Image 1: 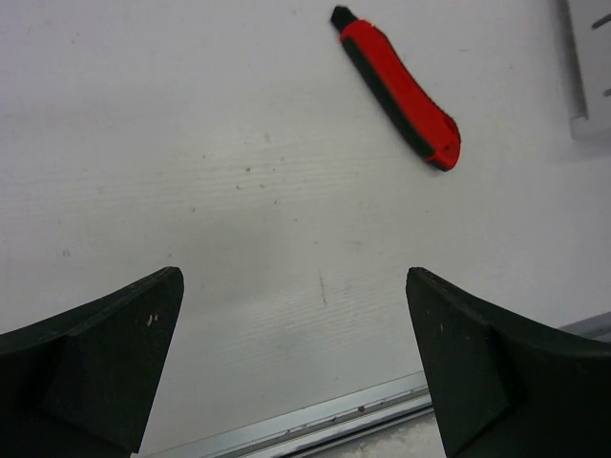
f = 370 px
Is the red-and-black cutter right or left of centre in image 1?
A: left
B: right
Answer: B
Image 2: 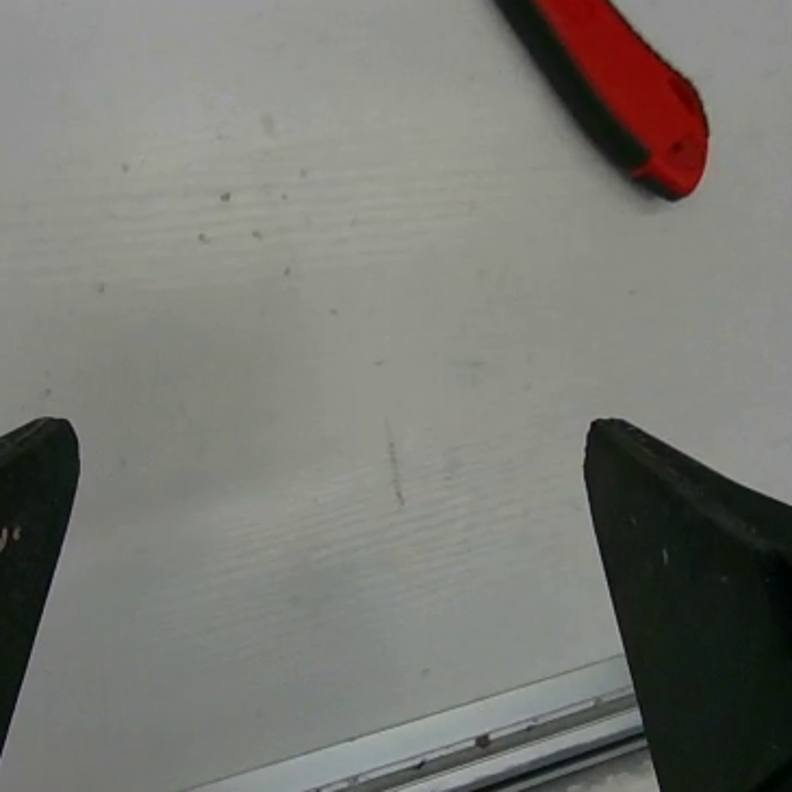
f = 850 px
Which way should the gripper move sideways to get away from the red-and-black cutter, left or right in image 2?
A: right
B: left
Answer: B
